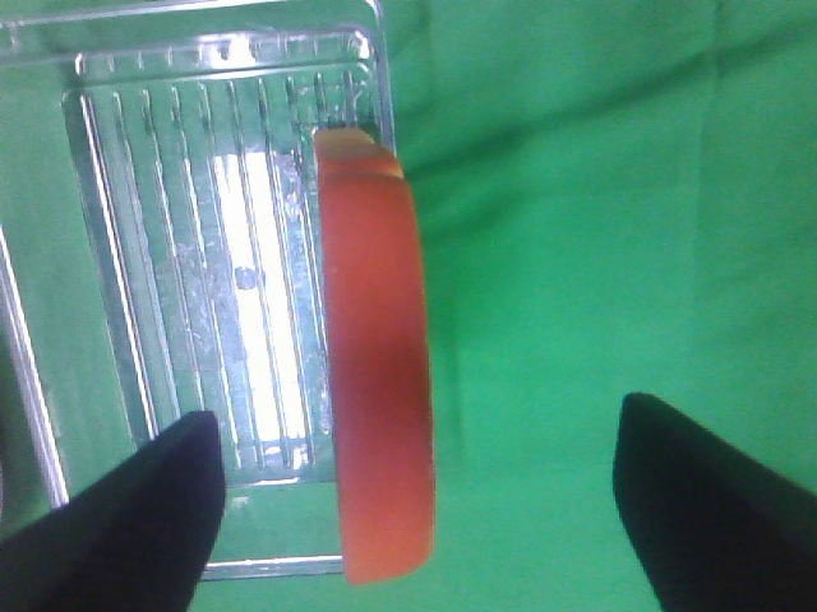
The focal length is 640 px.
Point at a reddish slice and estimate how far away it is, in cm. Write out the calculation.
Position in the image: (373, 264)
Opposite edges: (330, 357), (427, 351)
Apparent span = sqrt((427 - 330)^2 + (357 - 351)^2) = 97 px
Actual span ≈ 1.9 cm
Depth = focal length * actual span / apparent span = 640 * 1.9 / 97 = 12.5 cm
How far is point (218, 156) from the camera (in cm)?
25.0
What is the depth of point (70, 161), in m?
0.250
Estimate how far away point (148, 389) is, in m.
0.272
